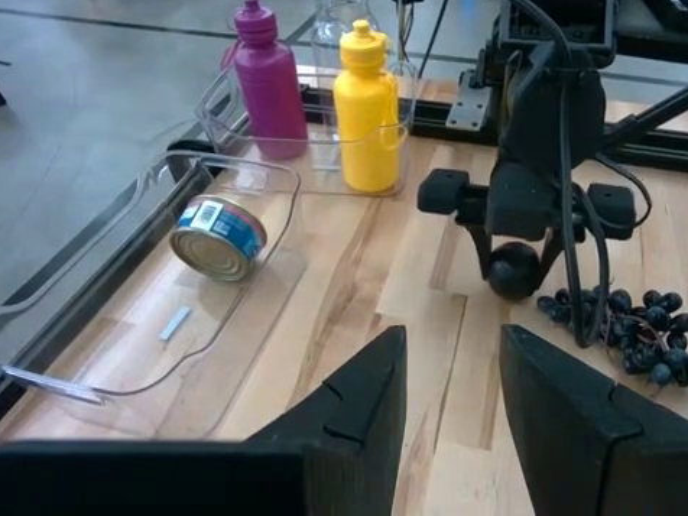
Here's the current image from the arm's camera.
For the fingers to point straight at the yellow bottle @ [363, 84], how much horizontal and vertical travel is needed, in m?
left: 0.066, up: 0.061
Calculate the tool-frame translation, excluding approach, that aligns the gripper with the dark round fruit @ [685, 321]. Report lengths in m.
right: 0.226, down: 0.134
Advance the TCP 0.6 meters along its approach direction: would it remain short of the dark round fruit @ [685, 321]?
No
